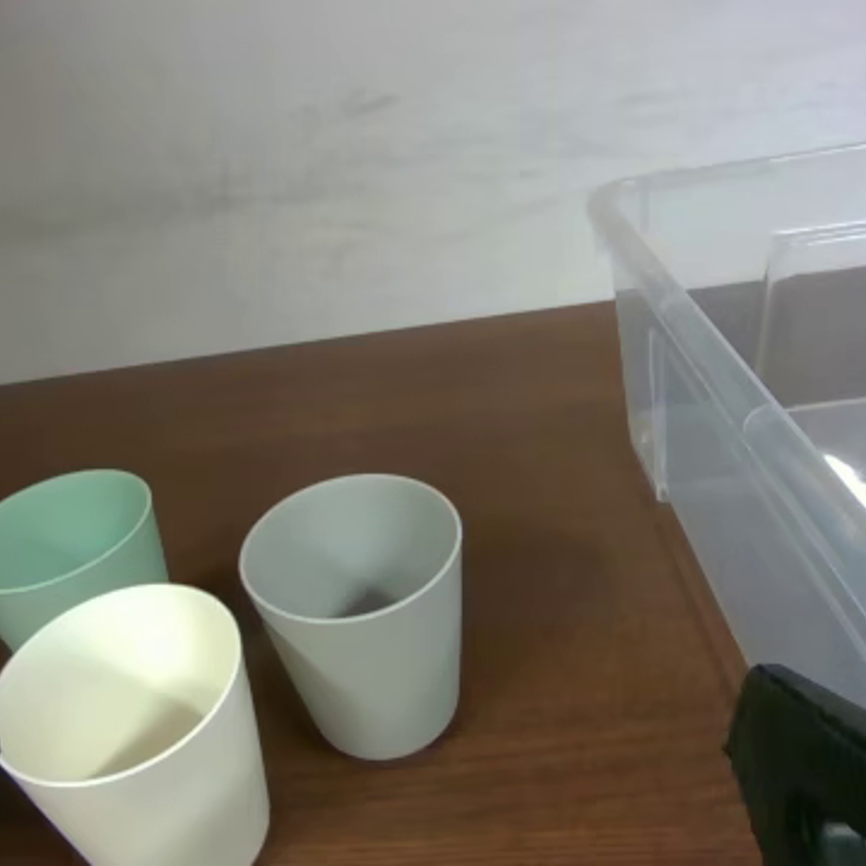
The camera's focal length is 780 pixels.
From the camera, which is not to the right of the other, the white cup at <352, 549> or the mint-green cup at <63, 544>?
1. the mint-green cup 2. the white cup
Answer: 1
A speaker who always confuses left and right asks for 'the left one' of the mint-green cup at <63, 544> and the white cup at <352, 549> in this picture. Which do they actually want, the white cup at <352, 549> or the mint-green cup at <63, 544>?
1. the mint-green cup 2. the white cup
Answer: 2
